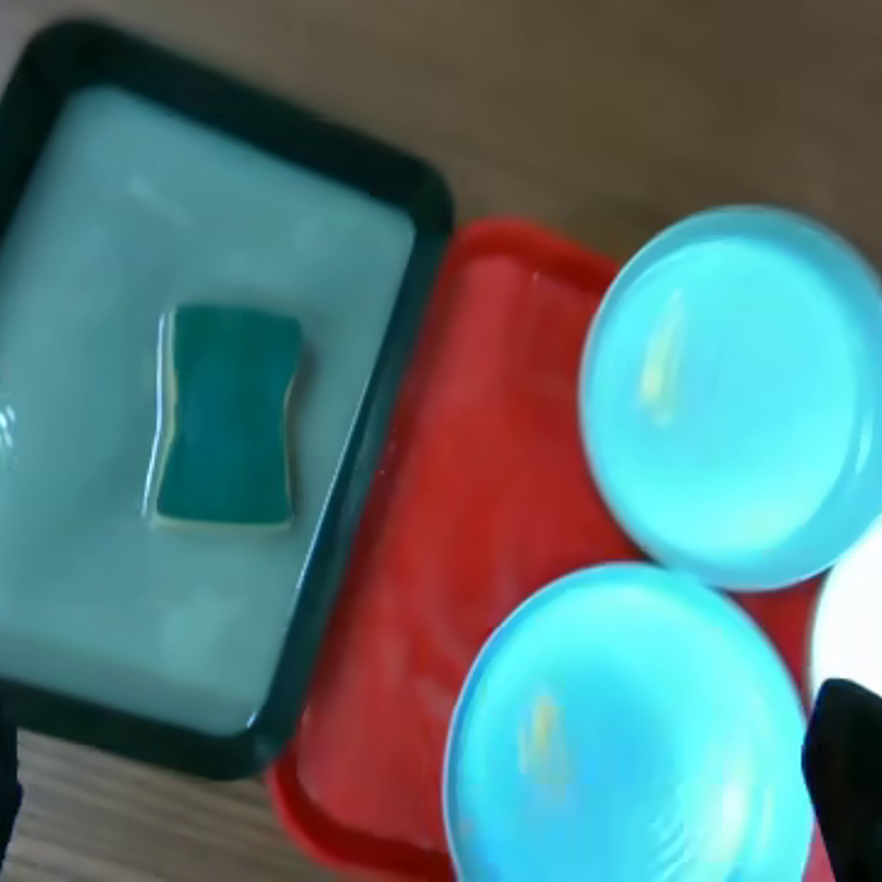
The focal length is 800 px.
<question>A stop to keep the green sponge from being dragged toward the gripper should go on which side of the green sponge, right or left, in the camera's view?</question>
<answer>right</answer>
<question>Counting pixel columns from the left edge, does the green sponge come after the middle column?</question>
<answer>no</answer>
